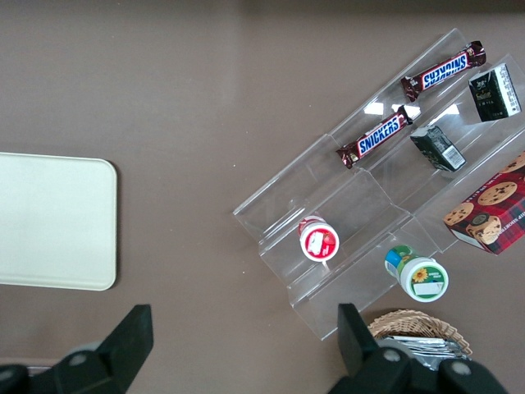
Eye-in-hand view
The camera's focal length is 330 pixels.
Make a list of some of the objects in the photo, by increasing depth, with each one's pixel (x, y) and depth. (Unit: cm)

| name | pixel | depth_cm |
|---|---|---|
| white green round container | [422, 278] | 37.5 |
| white cup with red lid | [319, 241] | 41.0 |
| small black box | [431, 141] | 48.5 |
| brown chocolate bar | [351, 153] | 52.7 |
| round wicker basket | [407, 322] | 59.4 |
| clear plastic organizer tray | [393, 196] | 59.8 |

